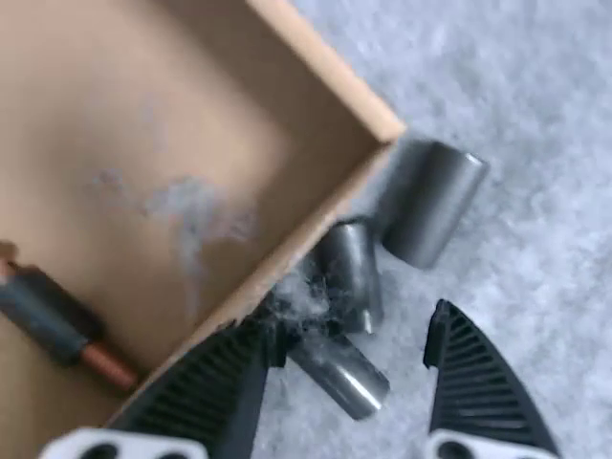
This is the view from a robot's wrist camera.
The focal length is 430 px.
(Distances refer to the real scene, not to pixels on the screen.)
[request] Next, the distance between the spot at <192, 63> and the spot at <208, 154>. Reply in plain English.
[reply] Going straight from the spot at <192, 63> to the spot at <208, 154> covers 0.029 meters.
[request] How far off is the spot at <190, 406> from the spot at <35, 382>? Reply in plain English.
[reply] The estimated distance from the spot at <190, 406> to the spot at <35, 382> is 0.096 meters.
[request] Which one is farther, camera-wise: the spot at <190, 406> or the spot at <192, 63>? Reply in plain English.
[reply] Out of the spot at <190, 406> and the spot at <192, 63>, the one further from the camera is the spot at <192, 63>.
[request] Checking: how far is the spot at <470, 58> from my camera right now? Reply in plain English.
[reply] The spot at <470, 58> sits 0.122 meters from the camera.
